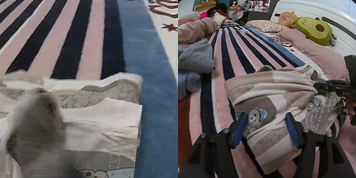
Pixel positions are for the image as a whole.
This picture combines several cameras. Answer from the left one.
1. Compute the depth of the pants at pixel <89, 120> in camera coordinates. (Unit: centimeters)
It's 13.6 cm away.
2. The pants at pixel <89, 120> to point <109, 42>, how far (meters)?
Approximately 0.184 m.
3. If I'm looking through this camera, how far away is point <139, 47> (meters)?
Depth: 0.277 m.
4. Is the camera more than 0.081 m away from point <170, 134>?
yes
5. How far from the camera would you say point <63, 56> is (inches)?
I'd estimate 10.3 in.
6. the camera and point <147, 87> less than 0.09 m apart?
no
